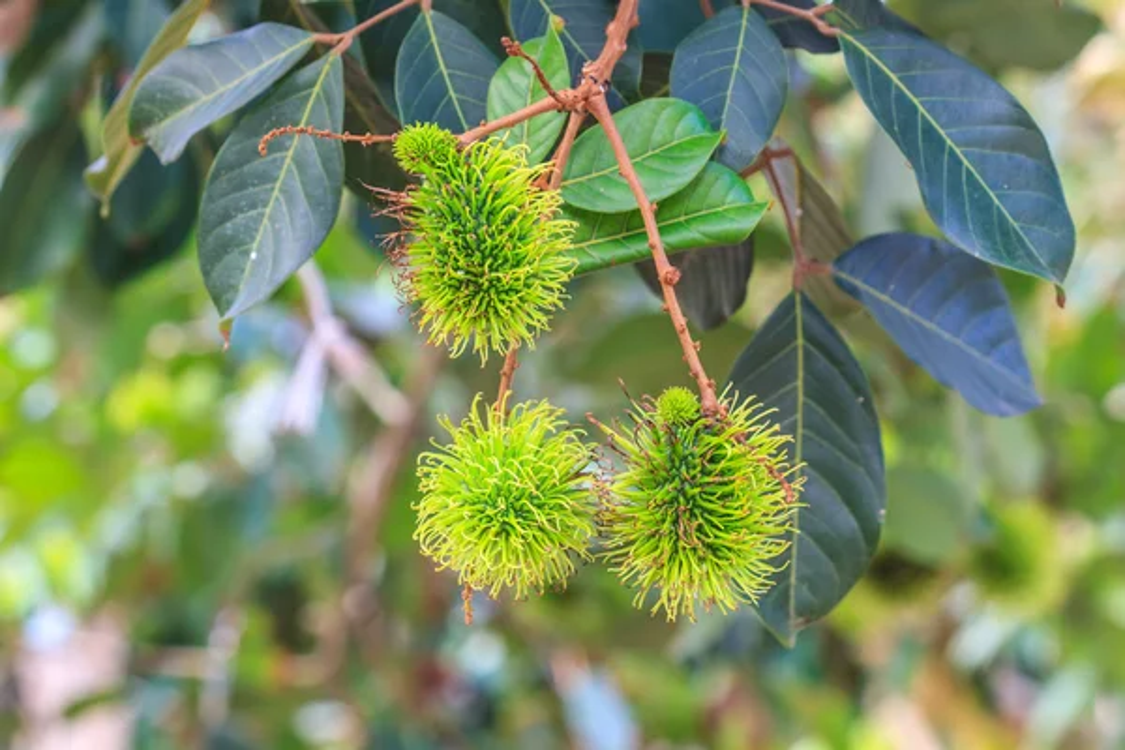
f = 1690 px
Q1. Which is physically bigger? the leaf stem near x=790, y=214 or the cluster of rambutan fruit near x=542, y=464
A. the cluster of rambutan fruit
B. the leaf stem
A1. A

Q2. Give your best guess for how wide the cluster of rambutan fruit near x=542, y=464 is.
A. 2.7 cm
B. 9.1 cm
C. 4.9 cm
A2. B

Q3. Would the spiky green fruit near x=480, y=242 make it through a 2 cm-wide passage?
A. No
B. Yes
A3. A

